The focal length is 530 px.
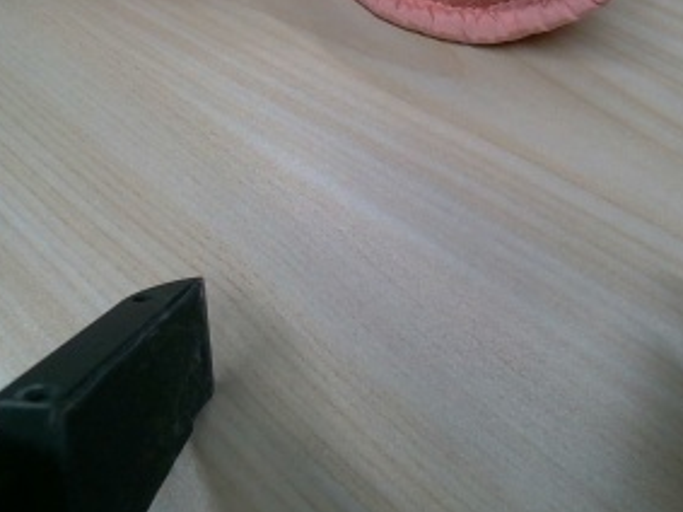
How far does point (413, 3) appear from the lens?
139mm

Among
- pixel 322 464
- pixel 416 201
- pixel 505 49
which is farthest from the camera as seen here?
pixel 505 49

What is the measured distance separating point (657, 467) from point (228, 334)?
0.083 m

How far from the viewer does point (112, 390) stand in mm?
63

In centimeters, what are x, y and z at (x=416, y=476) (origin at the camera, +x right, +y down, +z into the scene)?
(1.3, 3.8, 9.0)

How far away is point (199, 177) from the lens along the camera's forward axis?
12.6cm

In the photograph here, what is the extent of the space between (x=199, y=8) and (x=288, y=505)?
134 millimetres

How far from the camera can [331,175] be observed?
123mm

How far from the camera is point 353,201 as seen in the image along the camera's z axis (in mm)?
118

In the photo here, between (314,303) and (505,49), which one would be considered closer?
(314,303)

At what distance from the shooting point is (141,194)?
0.411 feet

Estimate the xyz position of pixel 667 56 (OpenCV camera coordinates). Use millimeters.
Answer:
(87, -53, 131)

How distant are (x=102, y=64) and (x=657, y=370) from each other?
0.502ft

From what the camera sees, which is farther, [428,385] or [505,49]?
[505,49]

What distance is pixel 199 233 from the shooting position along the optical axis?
11.8 cm

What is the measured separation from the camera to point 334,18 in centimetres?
14.8

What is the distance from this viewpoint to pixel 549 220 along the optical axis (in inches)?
4.39

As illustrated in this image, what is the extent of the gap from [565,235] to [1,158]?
133mm

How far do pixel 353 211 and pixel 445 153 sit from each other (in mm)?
27

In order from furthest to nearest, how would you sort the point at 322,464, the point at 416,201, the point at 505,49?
the point at 505,49, the point at 416,201, the point at 322,464

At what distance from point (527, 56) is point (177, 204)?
0.316 ft

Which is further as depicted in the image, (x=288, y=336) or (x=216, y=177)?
(x=216, y=177)

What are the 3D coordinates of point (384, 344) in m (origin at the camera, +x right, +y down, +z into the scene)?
(0.009, 0.017, 0.102)
